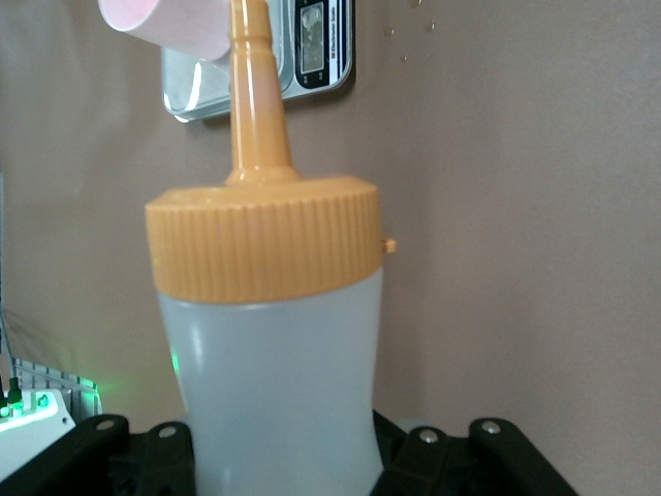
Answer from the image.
Not the pixel distance, the real one: how far is the pink cup seen at (176,27) from the bottle seen at (274,403) in inches? Leave out the unit. -> 12
Distance between pixel (604,292) and pixel (530,202) please
(Unit: inches) Leave out the unit. -> 3
Need depth of the pink cup seen at (176,27) from the camera. (Unit: inches) Leave out the unit. -> 12
How far apart, point to point, are pixel (629,217) and pixel (495,249) in inches? Leave out the unit. -> 3
